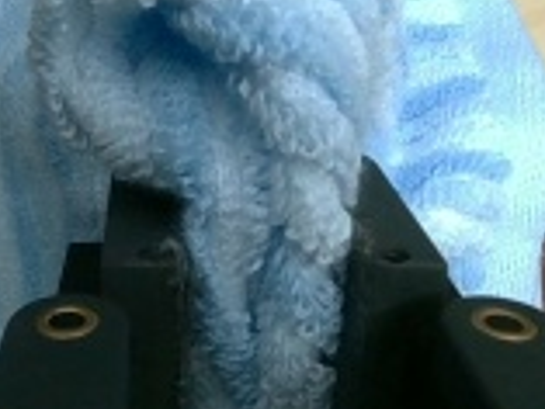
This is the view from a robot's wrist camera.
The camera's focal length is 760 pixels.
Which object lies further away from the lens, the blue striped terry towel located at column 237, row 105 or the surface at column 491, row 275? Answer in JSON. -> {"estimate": "surface at column 491, row 275"}
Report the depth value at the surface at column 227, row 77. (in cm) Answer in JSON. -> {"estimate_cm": 8.5}
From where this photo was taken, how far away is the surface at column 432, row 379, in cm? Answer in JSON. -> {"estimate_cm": 7.9}
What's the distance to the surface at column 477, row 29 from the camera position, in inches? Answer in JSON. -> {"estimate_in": 5.4}
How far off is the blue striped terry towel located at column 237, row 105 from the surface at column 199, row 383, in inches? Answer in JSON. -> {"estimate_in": 1.2}
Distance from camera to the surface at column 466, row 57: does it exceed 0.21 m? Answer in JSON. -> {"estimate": false}
